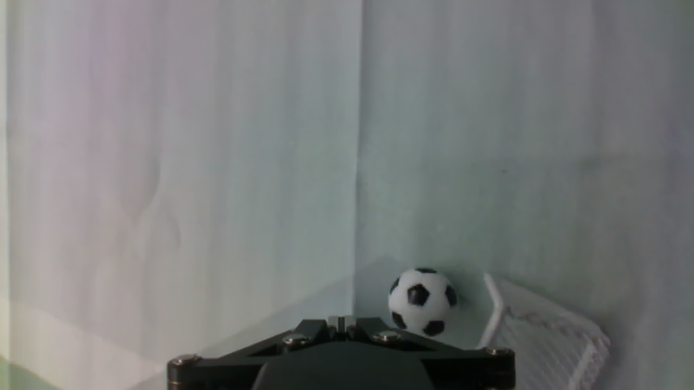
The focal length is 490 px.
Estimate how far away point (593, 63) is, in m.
0.24
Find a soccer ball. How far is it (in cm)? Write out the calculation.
Pixel: (423, 299)
Opposite edges: (390, 291), (451, 309)
Apparent size = sqrt((451 - 390)**2 + (309 - 291)**2) = 64 px
Actual size ~ 3.0 cm
Distance from the camera = focal length * actual size / apparent size = 490 * 3.0 / 64 = 23.0 cm
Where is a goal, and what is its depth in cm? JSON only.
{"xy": [557, 341], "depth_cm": 24.7}
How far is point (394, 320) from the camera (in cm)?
24.5
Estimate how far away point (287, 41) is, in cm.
26.8
